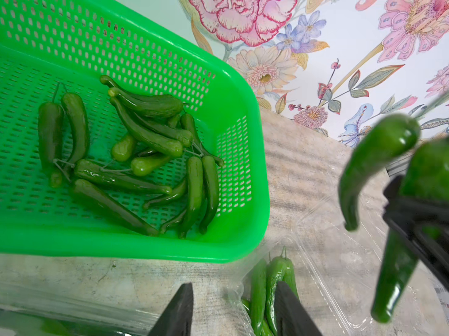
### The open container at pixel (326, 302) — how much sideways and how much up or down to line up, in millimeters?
157 mm to the right, 250 mm down

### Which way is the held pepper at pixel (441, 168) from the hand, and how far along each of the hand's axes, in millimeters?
83 mm to the right, 54 mm up, 13 mm forward

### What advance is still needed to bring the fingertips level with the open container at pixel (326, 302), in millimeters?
About 164 mm

